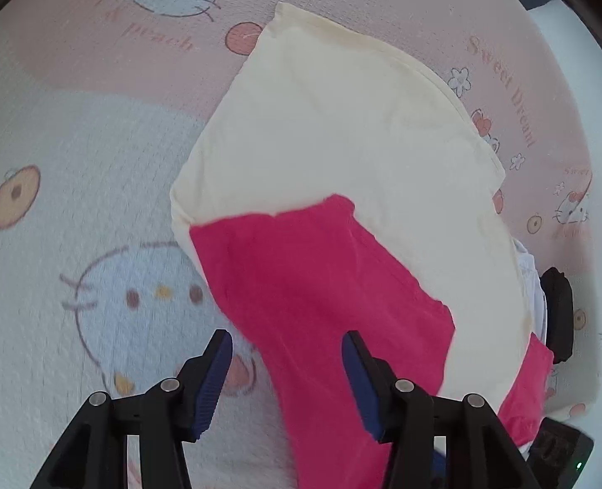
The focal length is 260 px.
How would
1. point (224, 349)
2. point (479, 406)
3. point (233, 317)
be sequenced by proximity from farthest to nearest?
point (233, 317) → point (224, 349) → point (479, 406)

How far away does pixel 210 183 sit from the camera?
6.28 inches

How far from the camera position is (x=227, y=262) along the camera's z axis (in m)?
0.140

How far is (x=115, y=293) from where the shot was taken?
0.379ft

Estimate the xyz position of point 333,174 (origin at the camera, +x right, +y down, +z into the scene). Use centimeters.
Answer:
(2.7, -5.8, 20.5)

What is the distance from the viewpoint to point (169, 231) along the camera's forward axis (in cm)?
14.1

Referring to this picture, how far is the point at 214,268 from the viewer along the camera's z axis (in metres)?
0.137

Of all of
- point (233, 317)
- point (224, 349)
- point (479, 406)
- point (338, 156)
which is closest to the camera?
point (479, 406)

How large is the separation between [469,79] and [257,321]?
624mm

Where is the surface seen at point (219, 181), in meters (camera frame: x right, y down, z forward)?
(-0.054, -0.043, 0.163)

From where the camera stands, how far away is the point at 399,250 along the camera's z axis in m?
0.206

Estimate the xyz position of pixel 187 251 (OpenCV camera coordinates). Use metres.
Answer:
(-0.066, 0.003, 0.141)

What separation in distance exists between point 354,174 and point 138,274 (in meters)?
0.181

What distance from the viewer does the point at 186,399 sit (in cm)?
6.0

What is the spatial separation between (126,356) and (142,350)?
10mm

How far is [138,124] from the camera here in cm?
15.4

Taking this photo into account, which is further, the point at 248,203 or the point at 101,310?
the point at 248,203

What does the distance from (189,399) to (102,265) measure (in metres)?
0.105

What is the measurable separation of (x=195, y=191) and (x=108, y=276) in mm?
76

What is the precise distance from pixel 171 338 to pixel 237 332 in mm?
39

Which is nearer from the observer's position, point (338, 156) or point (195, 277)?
point (195, 277)

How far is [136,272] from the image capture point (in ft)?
0.411

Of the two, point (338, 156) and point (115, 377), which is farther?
point (338, 156)
